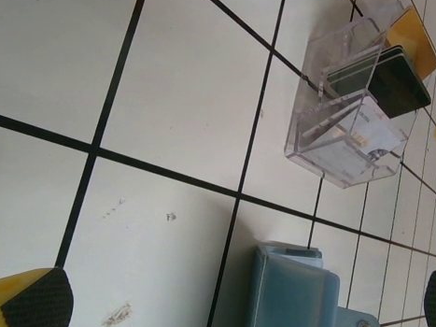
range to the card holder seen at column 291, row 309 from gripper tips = 5.7 inches
